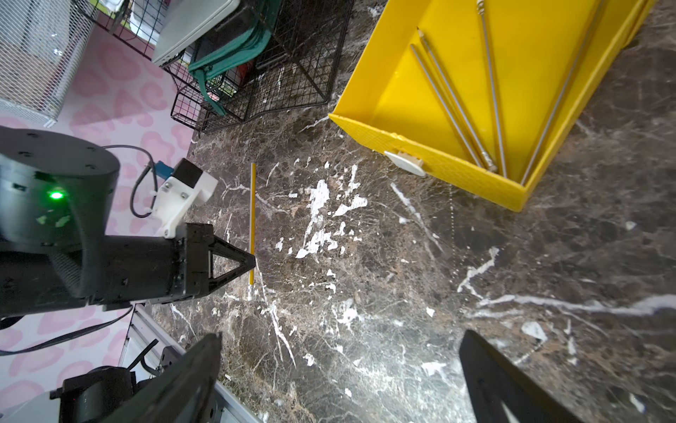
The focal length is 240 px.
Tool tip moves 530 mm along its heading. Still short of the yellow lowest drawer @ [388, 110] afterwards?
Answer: no
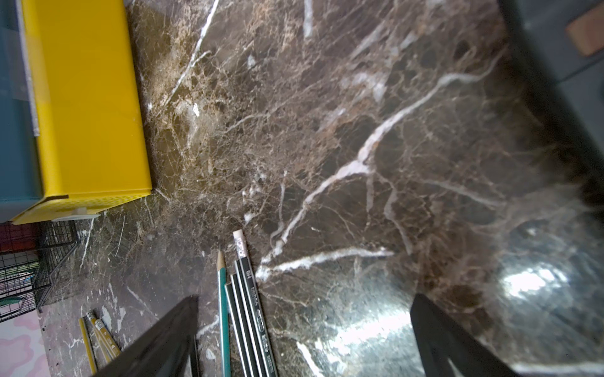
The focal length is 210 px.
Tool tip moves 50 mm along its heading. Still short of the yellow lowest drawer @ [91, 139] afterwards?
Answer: yes
